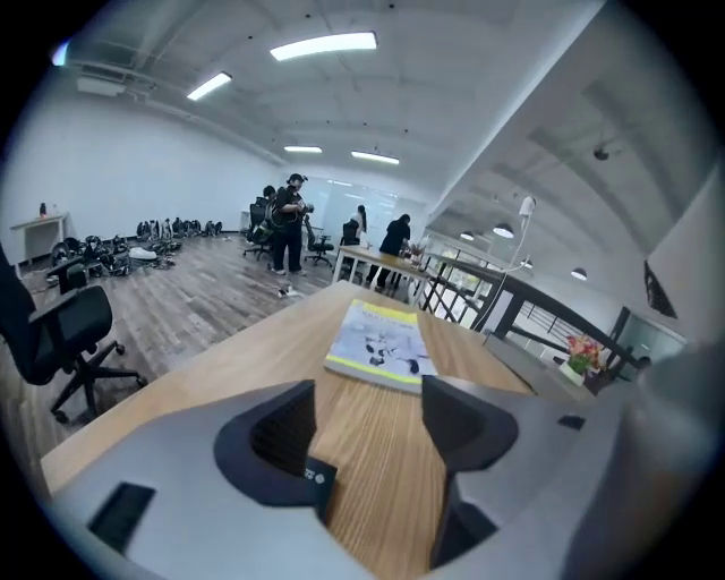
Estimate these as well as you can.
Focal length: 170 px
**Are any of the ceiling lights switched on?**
Yes, several are lit.

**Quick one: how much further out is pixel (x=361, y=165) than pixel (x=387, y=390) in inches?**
170.4

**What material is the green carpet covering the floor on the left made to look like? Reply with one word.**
Wood

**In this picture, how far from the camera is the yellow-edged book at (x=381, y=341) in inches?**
13.0

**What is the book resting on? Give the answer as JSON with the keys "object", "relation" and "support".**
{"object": "book", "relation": "on", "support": "wooden table"}

